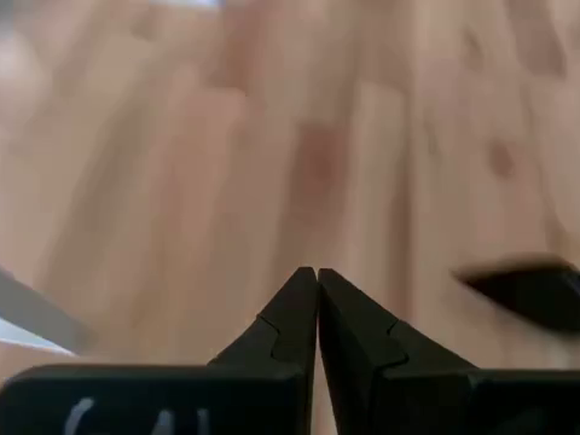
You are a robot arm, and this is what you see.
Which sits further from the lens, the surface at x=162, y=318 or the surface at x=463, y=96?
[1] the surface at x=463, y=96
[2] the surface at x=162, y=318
[1] the surface at x=463, y=96
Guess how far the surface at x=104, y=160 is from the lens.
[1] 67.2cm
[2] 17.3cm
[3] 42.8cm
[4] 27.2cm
[4] 27.2cm
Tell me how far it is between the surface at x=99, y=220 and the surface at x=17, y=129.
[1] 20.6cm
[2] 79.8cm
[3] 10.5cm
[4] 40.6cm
[3] 10.5cm
